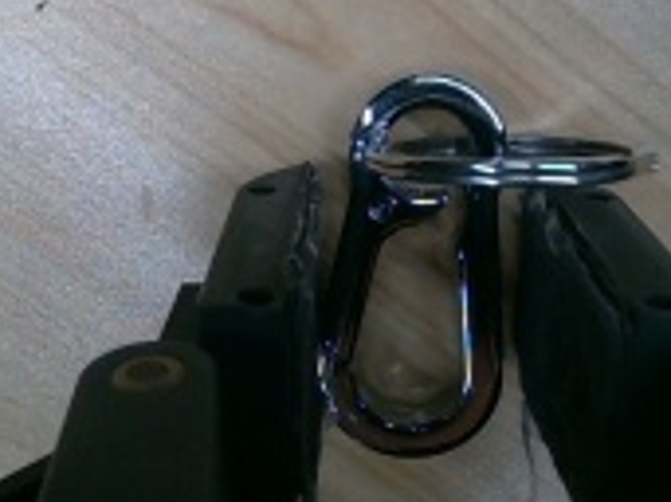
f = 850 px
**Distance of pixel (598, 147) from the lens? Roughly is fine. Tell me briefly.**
Its depth is about 102 millimetres.

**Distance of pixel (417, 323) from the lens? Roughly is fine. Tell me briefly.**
Its depth is about 99 millimetres.

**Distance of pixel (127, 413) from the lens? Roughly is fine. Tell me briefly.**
Its depth is about 64 millimetres.

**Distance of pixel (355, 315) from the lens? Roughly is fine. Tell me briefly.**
Its depth is about 95 millimetres.

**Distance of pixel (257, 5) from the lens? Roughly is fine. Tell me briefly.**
Its depth is about 100 millimetres.

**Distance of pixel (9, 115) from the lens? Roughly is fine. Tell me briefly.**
Its depth is about 104 millimetres.

